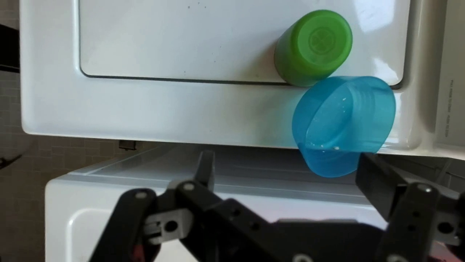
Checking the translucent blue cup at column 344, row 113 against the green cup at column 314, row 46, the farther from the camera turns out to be the translucent blue cup.
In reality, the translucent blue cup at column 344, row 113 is 117 mm wide.
